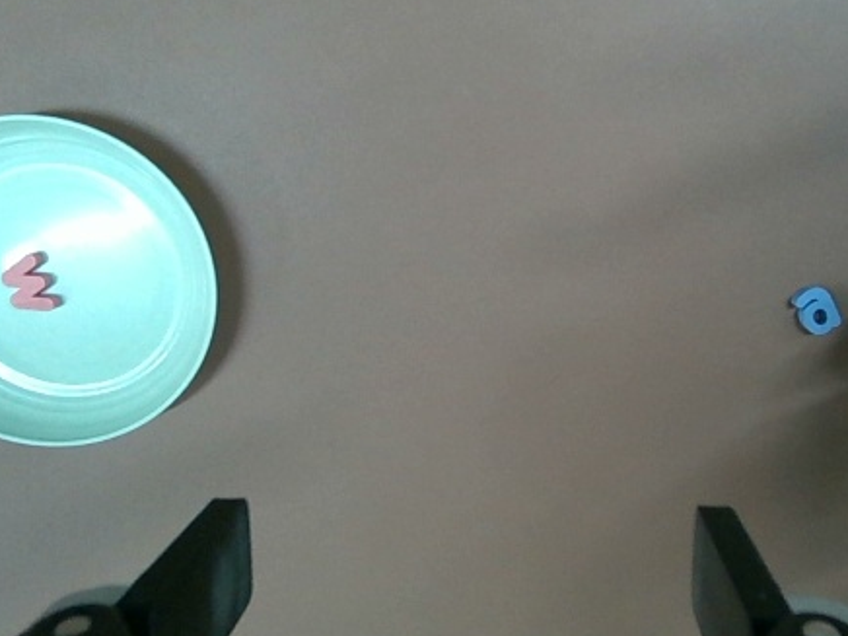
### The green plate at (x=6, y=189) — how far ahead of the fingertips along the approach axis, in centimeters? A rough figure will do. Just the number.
29

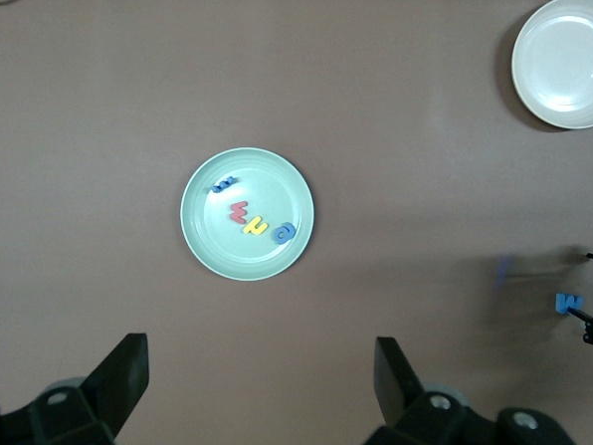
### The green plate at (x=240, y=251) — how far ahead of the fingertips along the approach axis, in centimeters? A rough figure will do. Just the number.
43

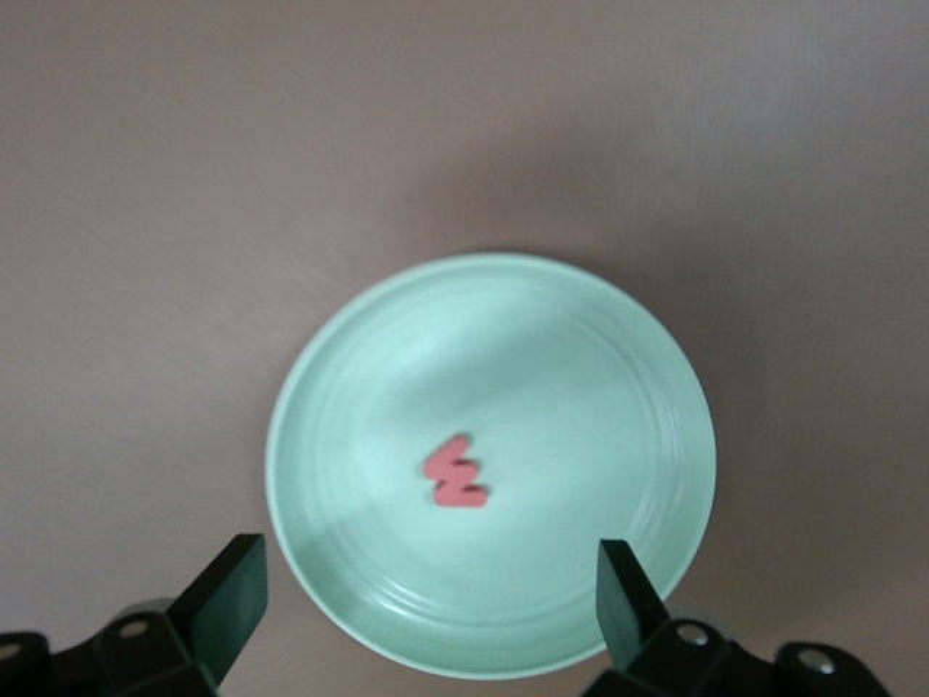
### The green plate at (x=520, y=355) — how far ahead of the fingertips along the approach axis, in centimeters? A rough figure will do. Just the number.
10

